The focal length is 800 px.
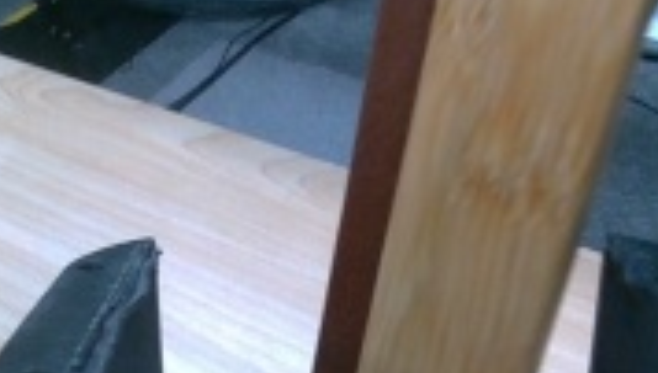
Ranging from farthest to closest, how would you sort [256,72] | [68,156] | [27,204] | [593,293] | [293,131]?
[256,72]
[293,131]
[68,156]
[27,204]
[593,293]

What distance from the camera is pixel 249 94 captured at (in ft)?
4.857

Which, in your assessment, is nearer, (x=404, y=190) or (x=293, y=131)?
(x=404, y=190)

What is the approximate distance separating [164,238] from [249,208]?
39mm

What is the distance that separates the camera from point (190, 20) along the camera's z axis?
1656mm

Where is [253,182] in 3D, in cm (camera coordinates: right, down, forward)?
(-3.4, -0.1, 36.0)

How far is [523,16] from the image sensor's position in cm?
7.5

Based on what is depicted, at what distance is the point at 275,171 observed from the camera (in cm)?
36.5

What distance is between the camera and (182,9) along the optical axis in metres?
1.663

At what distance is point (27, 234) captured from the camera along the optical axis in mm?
341

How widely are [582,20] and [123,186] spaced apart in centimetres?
31.1

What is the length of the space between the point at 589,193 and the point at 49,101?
375 millimetres

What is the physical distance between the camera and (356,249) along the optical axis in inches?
3.49

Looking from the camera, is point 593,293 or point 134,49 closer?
point 593,293

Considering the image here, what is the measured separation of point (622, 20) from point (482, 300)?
0.099ft

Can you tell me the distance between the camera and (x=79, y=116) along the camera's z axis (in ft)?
1.314

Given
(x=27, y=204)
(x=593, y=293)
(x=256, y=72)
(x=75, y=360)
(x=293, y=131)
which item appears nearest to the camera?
(x=75, y=360)

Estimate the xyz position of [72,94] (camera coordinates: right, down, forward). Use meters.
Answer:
(-0.133, -0.047, 0.415)

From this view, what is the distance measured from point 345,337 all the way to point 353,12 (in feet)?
5.294

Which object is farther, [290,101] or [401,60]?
[290,101]

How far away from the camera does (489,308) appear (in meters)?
0.083

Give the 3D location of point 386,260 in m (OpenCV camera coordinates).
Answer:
(0.006, 0.008, 0.086)
